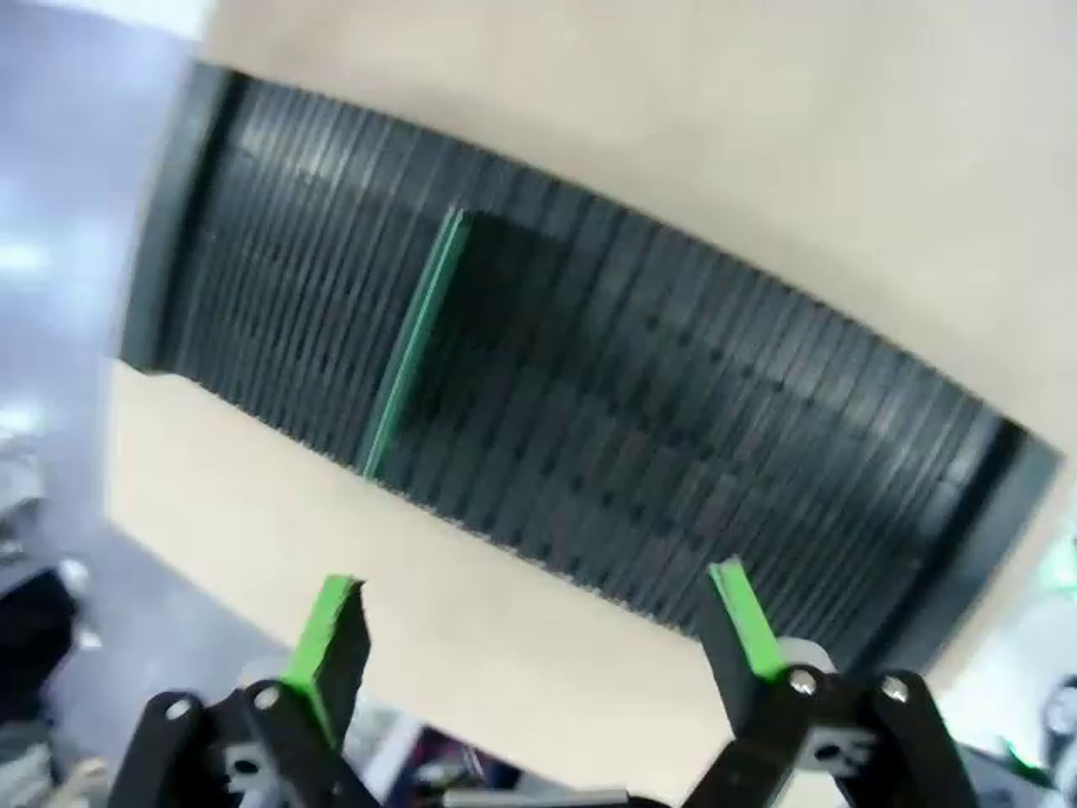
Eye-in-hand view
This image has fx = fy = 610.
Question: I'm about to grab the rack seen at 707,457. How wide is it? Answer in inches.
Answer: Around 6.8 inches

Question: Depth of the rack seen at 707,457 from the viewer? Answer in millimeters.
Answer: Around 272 millimeters

